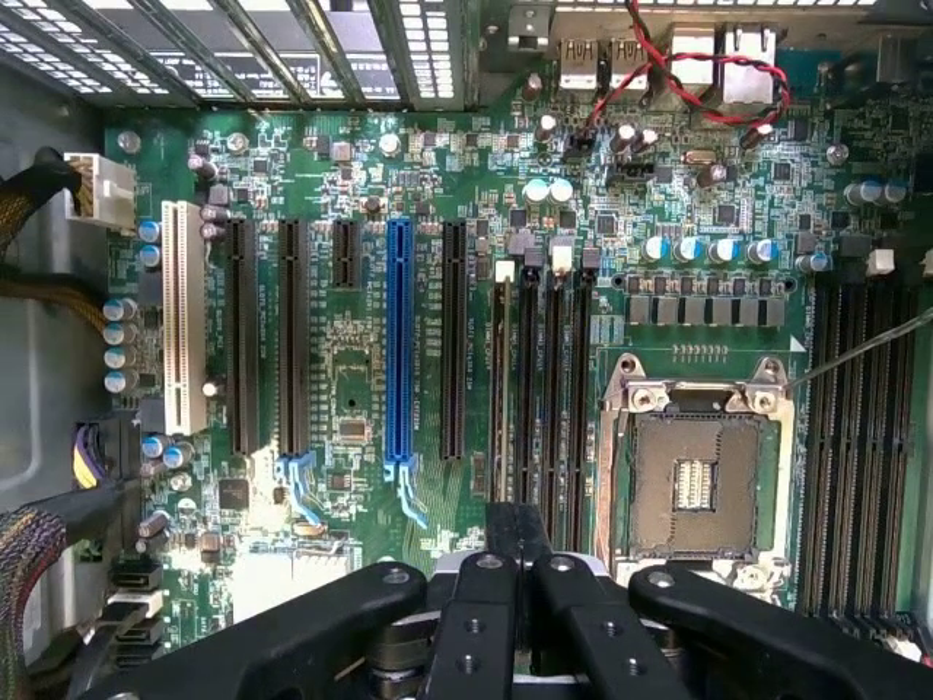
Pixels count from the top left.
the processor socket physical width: 4.8 cm.
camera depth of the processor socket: 22.4 cm.
